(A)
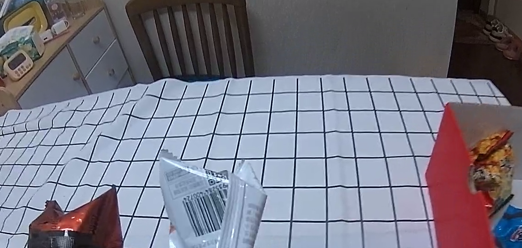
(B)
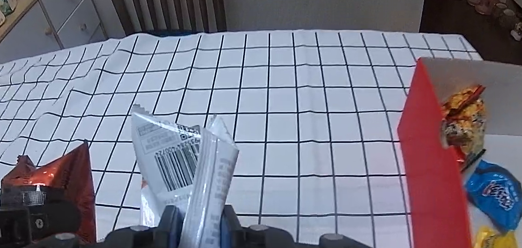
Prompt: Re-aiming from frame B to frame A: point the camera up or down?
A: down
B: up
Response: B

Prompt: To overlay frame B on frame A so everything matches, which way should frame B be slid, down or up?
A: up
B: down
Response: B

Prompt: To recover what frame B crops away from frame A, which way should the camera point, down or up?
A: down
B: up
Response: B

